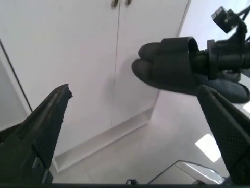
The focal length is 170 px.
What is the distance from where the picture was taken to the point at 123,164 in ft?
2.365

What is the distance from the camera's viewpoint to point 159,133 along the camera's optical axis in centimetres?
84.3

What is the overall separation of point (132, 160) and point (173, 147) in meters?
0.206

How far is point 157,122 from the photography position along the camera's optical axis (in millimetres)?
888

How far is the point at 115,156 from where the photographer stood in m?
0.742

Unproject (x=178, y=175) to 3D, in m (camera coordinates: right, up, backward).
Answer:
(0.219, -0.335, -0.695)

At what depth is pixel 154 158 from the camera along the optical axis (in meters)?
0.752

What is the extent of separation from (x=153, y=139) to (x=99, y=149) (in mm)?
262

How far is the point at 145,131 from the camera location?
0.844m

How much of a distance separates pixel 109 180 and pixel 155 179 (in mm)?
188

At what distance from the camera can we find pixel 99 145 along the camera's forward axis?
750 millimetres

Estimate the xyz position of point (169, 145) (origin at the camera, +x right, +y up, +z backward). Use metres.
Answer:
(0.211, -0.242, -0.807)

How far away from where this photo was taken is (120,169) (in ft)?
2.309

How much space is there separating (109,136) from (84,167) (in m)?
0.168

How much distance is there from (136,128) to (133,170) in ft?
0.641

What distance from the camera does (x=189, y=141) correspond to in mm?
830

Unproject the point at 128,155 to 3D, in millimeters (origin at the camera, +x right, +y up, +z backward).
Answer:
(17, -274, -749)

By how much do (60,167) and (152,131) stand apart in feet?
1.470
